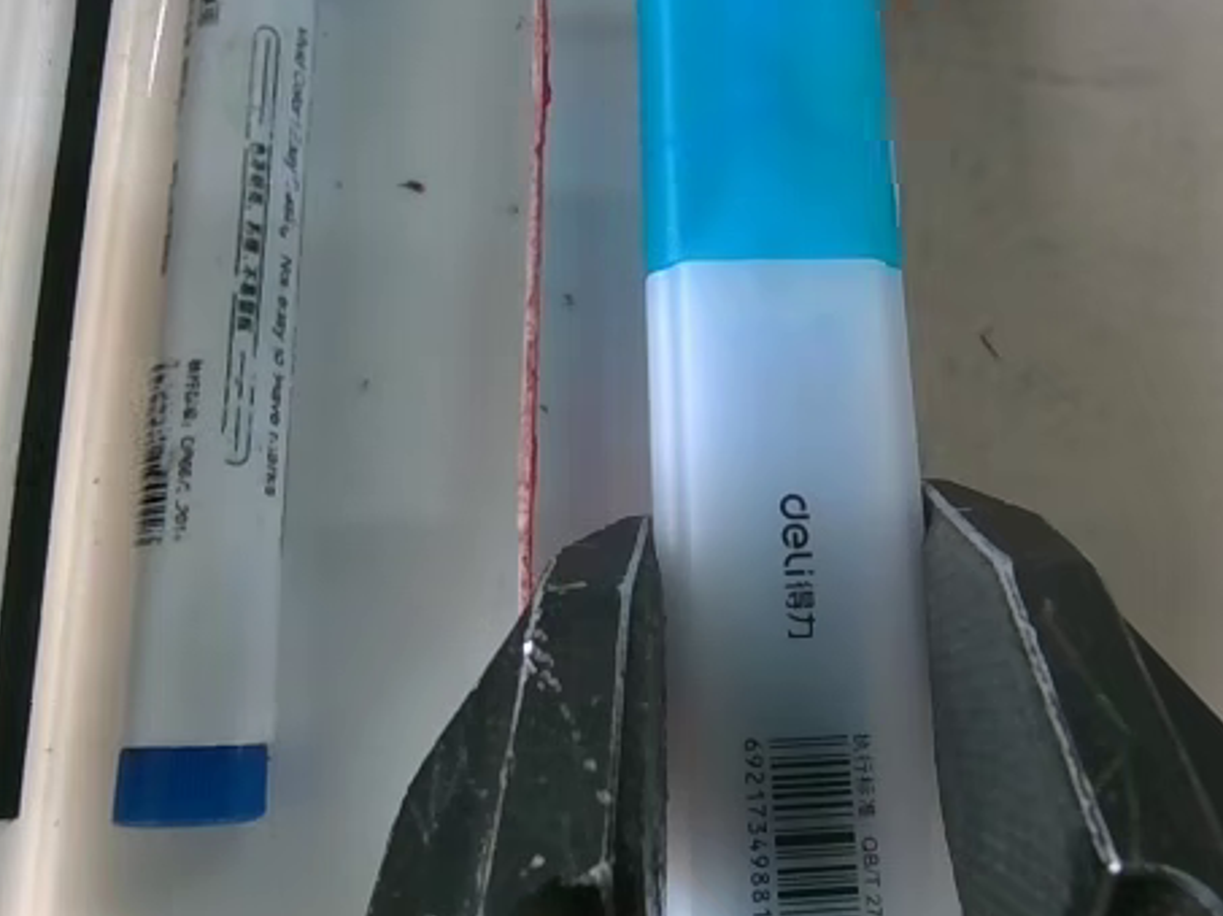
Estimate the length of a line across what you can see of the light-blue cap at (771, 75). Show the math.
Real size ≈ 2.5 cm
Edges: (642, 79), (884, 73)
Size in pixels = √((884 - 642)² + (79 - 73)²) = 242 px
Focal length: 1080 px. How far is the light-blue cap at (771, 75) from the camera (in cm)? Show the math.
Depth = focal length × real size / size in pixels = 1080 × 2.5 / 242 = 11.2 cm
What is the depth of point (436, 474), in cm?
10.5
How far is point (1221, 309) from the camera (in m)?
0.13
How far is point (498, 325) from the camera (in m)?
0.11
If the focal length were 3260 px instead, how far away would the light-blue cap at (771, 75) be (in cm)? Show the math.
Depth = focal length × real size / size in pixels = 3260 × 2.5 / 242 = 33.7 cm
